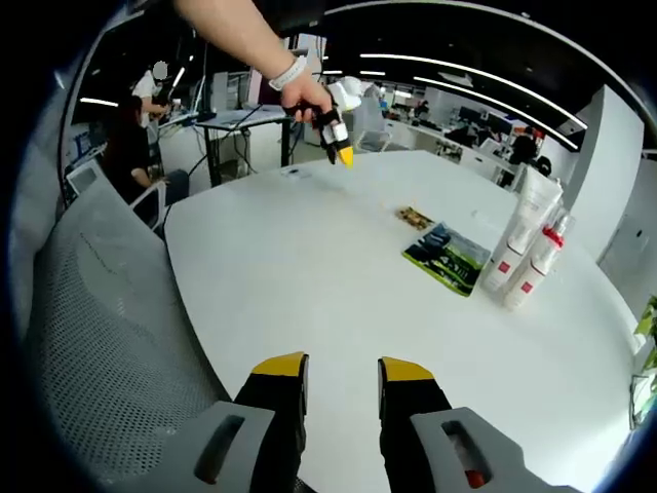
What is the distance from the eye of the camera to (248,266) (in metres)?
0.252

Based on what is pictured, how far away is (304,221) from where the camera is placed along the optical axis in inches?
13.31

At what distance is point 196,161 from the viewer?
125.9 centimetres

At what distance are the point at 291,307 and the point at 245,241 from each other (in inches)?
5.12

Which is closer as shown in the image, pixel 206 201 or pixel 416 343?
pixel 416 343

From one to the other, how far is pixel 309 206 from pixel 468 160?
218.8cm

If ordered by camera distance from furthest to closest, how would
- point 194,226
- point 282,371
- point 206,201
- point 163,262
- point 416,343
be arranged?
1. point 206,201
2. point 194,226
3. point 163,262
4. point 416,343
5. point 282,371

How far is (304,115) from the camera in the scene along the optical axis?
35.0 cm

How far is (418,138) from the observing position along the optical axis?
234.8cm

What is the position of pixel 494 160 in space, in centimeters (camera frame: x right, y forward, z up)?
(157.0, 166.3, 99.1)

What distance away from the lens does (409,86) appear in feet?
13.066

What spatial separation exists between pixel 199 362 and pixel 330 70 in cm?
609.8

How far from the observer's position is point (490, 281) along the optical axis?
25.2cm

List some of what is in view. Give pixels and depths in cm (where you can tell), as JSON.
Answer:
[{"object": "flat dark-green printed sachet", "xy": [448, 258], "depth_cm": 30.4}, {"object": "small gold foil packet", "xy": [415, 216], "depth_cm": 39.6}, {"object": "red cap", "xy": [554, 236]}, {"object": "large round white table", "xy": [308, 277], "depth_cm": 25.2}, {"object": "red label", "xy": [504, 267], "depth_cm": 23.0}]

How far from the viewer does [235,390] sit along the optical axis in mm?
142

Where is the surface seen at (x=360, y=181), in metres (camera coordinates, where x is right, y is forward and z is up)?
(0.046, 0.493, 0.180)

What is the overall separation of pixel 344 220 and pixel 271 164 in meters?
1.777

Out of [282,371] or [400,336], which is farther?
[400,336]
